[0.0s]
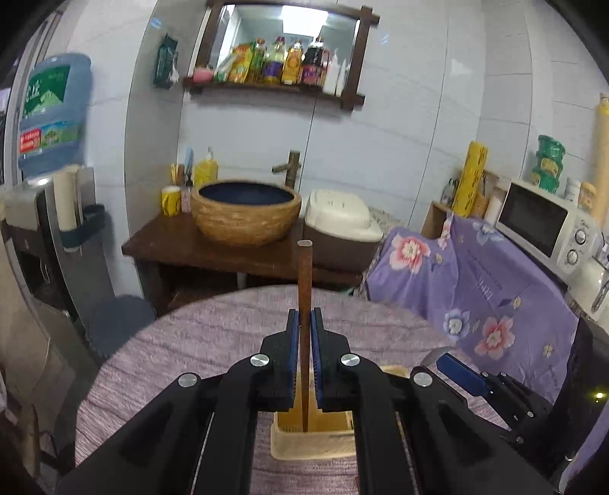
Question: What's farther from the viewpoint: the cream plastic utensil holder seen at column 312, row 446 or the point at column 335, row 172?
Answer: the point at column 335, row 172

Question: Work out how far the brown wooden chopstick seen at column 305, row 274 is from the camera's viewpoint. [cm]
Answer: 11.3 cm

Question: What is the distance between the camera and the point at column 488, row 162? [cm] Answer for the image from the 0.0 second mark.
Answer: 83.5 cm

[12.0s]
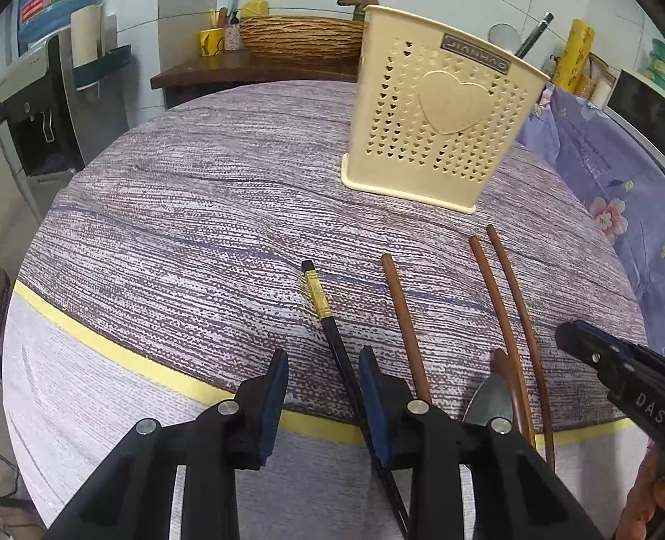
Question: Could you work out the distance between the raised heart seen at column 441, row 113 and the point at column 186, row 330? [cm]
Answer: 22.1 cm

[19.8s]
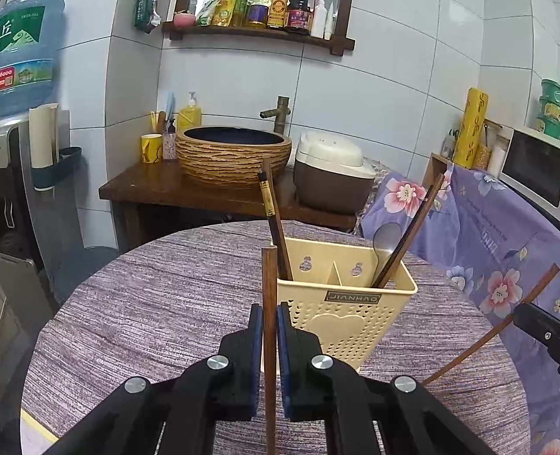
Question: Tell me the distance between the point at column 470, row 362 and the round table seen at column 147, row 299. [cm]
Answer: 53.1 cm

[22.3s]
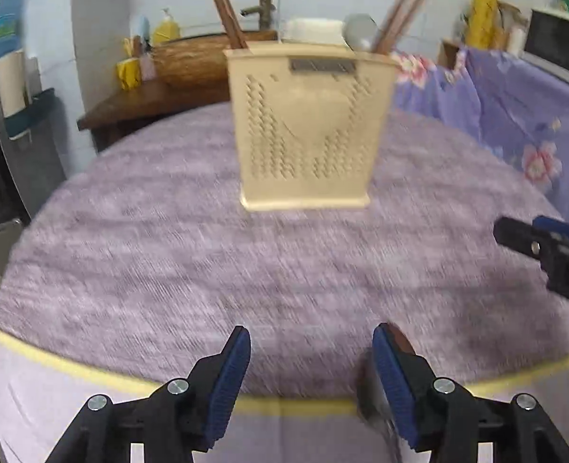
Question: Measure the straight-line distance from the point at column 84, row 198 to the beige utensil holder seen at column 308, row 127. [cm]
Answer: 30.3 cm

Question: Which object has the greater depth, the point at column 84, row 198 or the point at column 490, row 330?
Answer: the point at column 84, row 198

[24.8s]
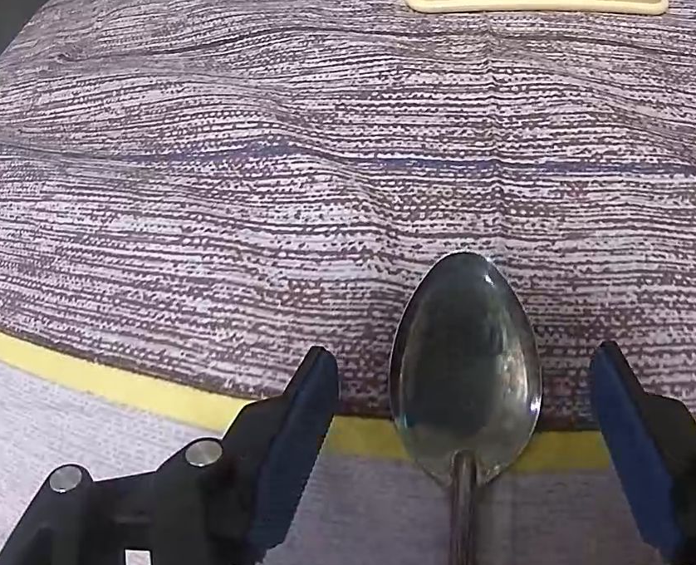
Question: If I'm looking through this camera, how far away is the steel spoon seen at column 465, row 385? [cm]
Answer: 11.2 cm

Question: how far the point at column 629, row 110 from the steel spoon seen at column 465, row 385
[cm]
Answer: 12.3 cm

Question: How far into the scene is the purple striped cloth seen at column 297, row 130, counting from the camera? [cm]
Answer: 18.0 cm

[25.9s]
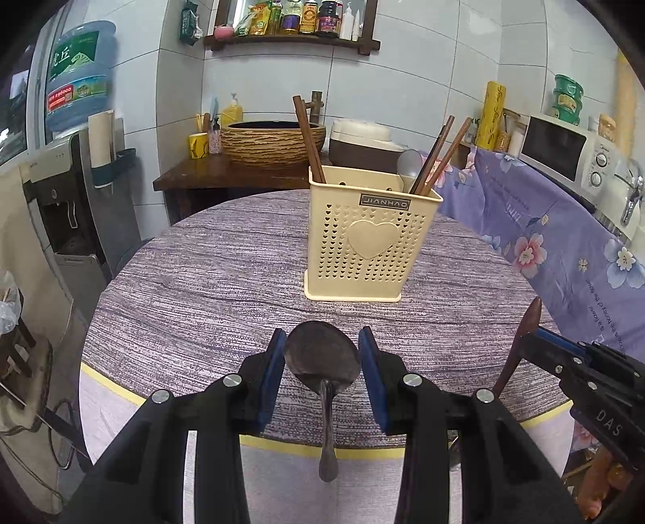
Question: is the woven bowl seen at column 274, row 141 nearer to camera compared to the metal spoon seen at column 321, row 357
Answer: no

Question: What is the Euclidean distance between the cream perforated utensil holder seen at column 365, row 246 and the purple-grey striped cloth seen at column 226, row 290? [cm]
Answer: 18.7 cm

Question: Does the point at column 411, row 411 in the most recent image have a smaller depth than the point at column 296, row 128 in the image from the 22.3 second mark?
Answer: yes

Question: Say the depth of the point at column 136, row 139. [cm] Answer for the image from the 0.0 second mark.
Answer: 55.4 cm

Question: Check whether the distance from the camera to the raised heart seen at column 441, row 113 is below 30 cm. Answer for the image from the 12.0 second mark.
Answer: yes

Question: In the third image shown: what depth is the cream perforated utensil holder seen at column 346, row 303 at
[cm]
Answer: 22.9 cm

